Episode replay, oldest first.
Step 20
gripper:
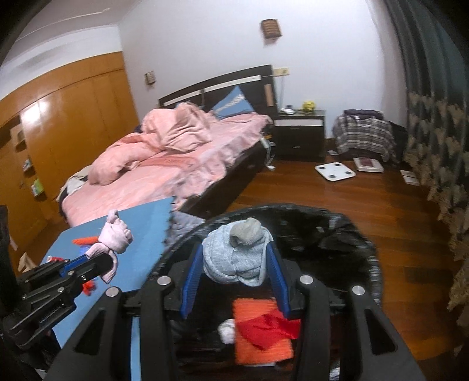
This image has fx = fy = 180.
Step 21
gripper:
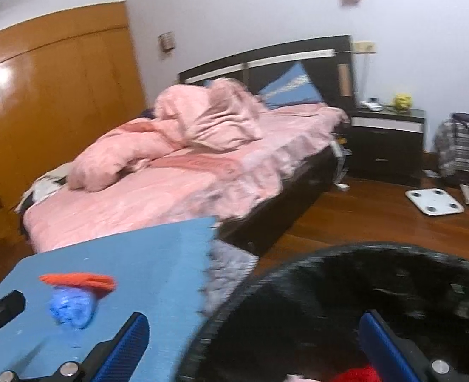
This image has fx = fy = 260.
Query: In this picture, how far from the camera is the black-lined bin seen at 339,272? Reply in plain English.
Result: Depth: 283 mm.
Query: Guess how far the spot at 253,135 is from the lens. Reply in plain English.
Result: It's about 1175 mm away.
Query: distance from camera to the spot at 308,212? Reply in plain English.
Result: It's 1380 mm away.
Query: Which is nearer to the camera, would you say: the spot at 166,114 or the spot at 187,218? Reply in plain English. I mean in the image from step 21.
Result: Should be the spot at 187,218.
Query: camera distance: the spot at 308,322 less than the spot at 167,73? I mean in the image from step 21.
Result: yes
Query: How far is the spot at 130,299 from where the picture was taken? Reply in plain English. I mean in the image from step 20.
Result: About 65 mm.
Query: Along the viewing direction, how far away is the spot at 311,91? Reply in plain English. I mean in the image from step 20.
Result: The depth is 1524 mm.
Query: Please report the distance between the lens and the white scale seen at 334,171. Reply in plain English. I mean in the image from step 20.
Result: 1369 mm.
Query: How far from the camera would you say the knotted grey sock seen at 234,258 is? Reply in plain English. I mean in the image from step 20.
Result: Looks like 109 mm.
